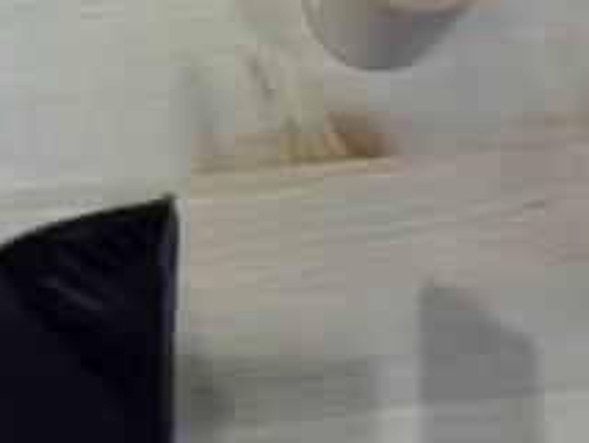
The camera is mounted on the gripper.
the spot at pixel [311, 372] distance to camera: 36.3 cm
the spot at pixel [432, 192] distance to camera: 38.5 cm
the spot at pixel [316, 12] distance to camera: 37.6 cm
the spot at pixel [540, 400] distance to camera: 37.7 cm
